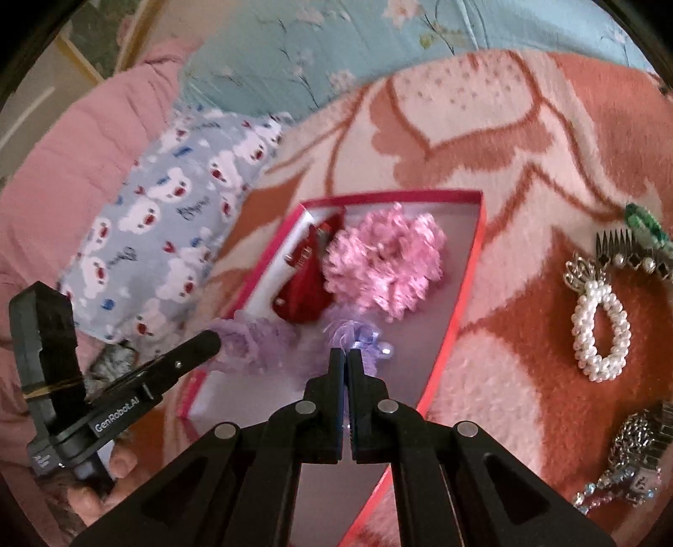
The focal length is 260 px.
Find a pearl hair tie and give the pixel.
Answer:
(600, 333)

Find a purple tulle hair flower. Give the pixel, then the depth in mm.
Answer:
[358,337], 151 mm

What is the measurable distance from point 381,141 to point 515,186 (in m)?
0.18

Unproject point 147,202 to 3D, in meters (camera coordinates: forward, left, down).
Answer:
(0.313, 0.312, -0.138)

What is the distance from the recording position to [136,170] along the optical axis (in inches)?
12.85

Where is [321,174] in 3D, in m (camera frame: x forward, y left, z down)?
(0.342, 0.029, -0.161)

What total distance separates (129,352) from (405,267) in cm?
66.1

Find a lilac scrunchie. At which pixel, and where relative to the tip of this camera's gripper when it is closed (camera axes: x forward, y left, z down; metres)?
(253, 343), offset (0.071, 0.074, 0.009)

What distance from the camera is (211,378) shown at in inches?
9.43

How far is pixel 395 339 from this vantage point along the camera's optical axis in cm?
17.1

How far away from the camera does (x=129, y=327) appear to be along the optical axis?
0.31 m

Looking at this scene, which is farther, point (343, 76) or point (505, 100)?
point (343, 76)

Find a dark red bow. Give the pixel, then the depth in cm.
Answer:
(303, 290), 21.2 cm

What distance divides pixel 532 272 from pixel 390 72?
0.37 m

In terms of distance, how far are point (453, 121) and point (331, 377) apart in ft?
1.02

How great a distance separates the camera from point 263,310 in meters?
0.27

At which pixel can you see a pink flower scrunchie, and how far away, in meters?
(383, 261), 0.174 meters

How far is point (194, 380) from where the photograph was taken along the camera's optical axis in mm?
231

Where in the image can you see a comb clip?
(627, 253)

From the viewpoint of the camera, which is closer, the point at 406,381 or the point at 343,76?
the point at 406,381

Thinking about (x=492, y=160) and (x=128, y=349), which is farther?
(x=128, y=349)

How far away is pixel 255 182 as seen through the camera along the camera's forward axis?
1.516 feet

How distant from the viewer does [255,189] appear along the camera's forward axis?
451 mm
